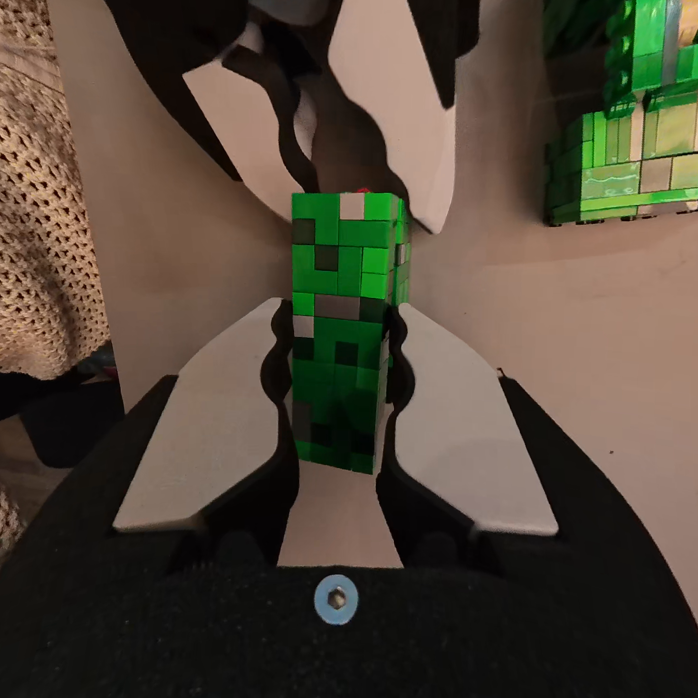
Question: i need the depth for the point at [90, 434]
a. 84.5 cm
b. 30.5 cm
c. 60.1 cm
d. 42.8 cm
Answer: d.

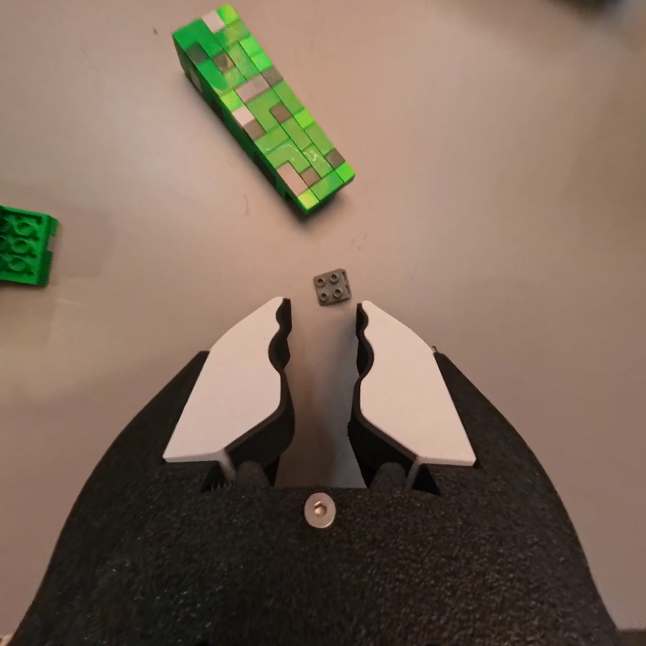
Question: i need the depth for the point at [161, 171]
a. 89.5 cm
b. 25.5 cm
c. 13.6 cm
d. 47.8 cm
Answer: c.

